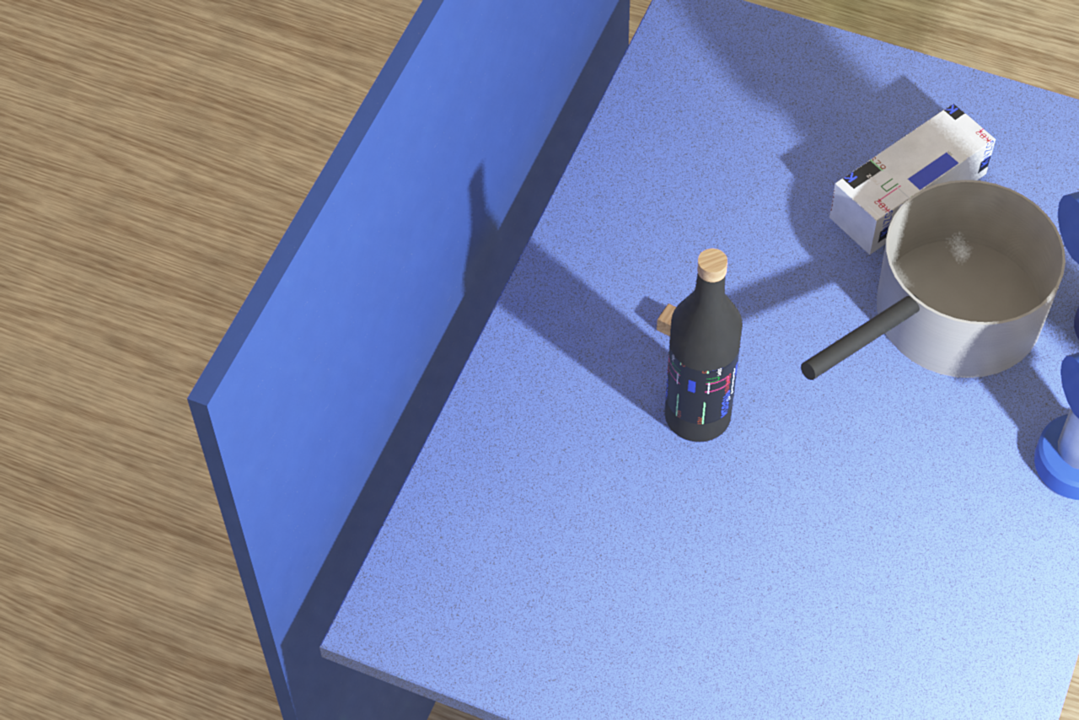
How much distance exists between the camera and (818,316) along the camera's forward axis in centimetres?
244.1

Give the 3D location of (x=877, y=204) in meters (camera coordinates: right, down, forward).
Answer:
(0.395, -0.182, 2.442)

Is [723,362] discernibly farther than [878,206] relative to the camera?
No

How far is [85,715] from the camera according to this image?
3083mm

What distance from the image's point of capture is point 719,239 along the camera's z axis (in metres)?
2.503

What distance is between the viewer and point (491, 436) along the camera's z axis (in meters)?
2.360

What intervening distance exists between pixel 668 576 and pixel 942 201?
0.556 m

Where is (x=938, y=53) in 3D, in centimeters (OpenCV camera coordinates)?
(71.6, -55.0, 374.6)

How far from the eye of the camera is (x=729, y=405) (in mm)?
2318

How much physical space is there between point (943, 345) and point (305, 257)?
78.8 cm

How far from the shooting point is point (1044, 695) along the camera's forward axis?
85.88 inches

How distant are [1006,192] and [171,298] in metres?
1.584

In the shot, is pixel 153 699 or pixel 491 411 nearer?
pixel 491 411

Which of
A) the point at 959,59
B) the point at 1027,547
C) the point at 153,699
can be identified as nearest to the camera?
the point at 1027,547

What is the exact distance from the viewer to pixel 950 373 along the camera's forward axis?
2.389 meters

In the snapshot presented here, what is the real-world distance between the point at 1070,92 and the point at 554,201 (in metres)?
1.506

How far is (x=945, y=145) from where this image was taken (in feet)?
8.160

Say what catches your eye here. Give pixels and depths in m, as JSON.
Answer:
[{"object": "box", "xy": [909, 174], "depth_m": 2.465}]
